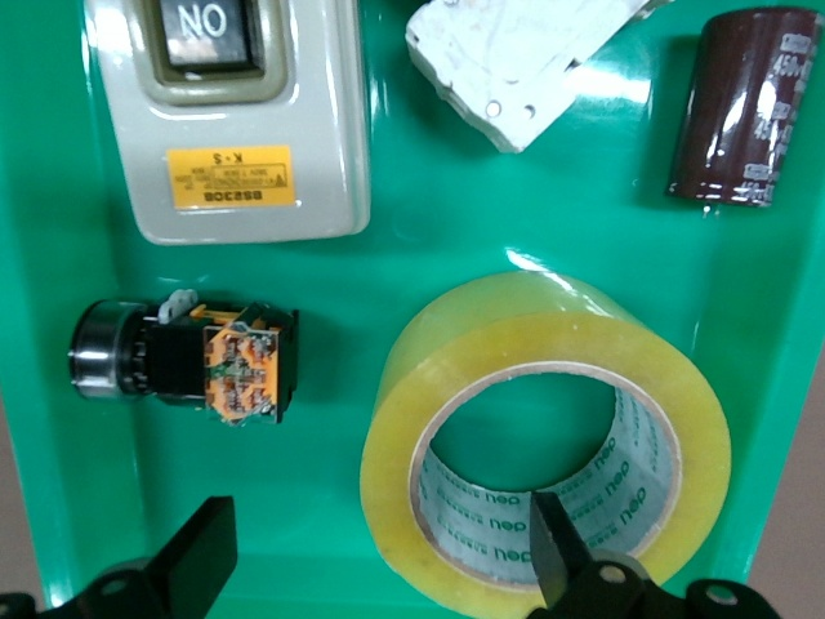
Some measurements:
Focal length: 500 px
### Tell me the along-axis distance from the gripper's tips to the green tray near (726, 283). Use centimetres.
1.5 cm

### Sideways move to line up with the green tray near (726, 283), please.
a. left by 11.8 cm
b. right by 11.8 cm
b

### how much to nudge the hand left or right for the tape near (646, 499)
a. left by 8.5 cm
b. right by 8.5 cm
b

